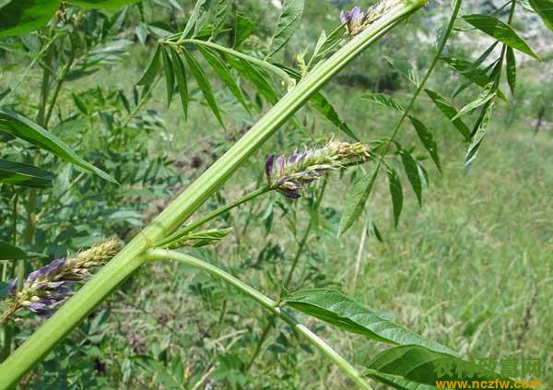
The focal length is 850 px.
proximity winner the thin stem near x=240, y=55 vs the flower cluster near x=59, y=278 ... the flower cluster
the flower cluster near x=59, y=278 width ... 0.5 in
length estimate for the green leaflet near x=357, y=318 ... 2.3 in
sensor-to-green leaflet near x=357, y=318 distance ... 11.3 in
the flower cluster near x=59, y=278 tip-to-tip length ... 1.7 in
